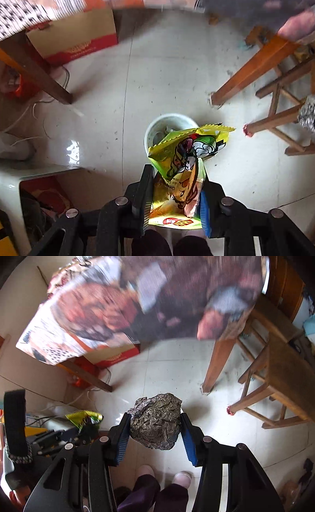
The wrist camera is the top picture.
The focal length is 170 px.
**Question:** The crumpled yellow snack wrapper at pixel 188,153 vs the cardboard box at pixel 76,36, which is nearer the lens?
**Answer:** the crumpled yellow snack wrapper

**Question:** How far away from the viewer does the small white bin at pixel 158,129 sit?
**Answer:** about 56.9cm

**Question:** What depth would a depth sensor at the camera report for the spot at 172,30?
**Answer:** about 79.0cm

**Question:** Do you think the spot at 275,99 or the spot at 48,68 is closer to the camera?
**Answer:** the spot at 275,99

